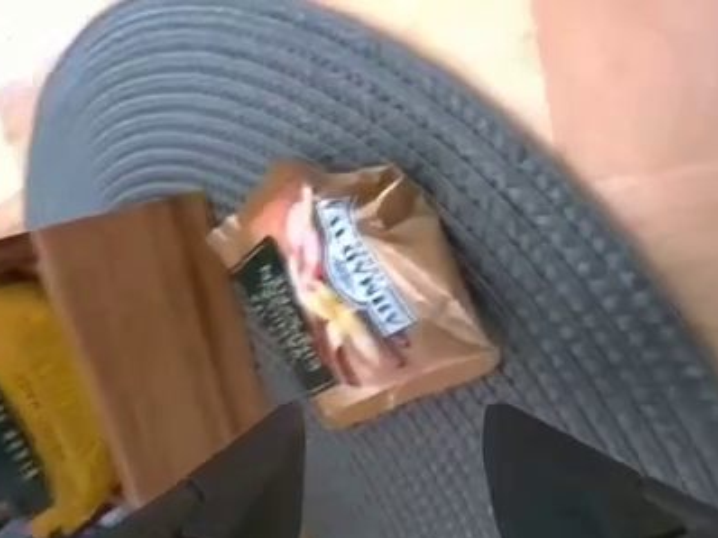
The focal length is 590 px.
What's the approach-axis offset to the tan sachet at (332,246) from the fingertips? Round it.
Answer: 3 centimetres
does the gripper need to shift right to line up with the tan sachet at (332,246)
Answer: No
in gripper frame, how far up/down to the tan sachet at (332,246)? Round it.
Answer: 3 centimetres up
